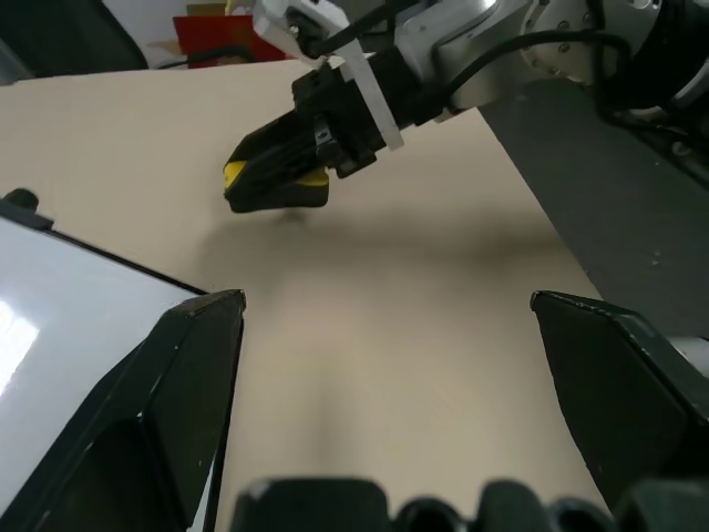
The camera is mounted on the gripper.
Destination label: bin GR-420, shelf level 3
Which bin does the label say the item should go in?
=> Bin GR-420
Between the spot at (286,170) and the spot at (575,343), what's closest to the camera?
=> the spot at (575,343)
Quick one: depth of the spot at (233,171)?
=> 27.9 cm
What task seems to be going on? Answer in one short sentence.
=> Another robot arm is reaching over the table near a white board, but the exact task isn't clear.
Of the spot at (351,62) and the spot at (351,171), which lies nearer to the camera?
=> the spot at (351,62)
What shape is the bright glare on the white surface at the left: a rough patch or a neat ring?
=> A rough patch
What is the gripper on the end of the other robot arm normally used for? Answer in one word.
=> Grasping
